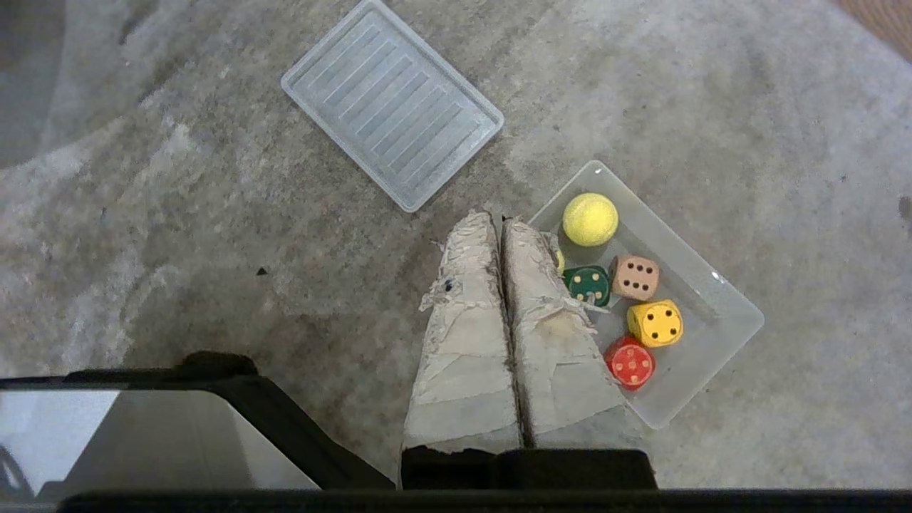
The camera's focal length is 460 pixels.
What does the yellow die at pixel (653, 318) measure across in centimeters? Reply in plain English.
It's about 5.9 centimetres across.
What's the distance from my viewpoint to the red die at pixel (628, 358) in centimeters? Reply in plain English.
About 52.2 centimetres from the camera.
